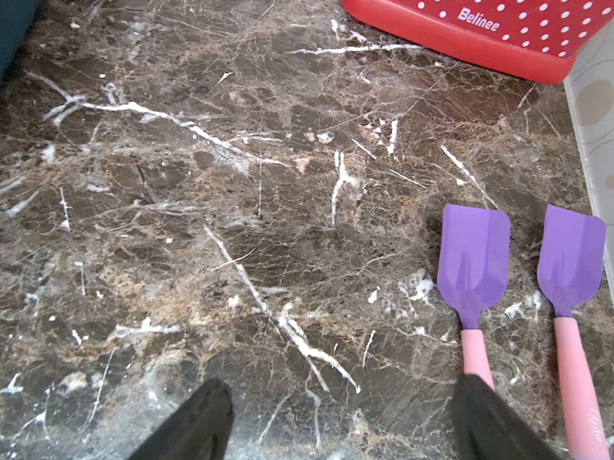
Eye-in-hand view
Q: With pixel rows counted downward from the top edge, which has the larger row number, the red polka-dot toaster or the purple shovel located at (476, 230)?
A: the purple shovel
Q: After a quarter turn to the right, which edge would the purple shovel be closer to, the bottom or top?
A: bottom
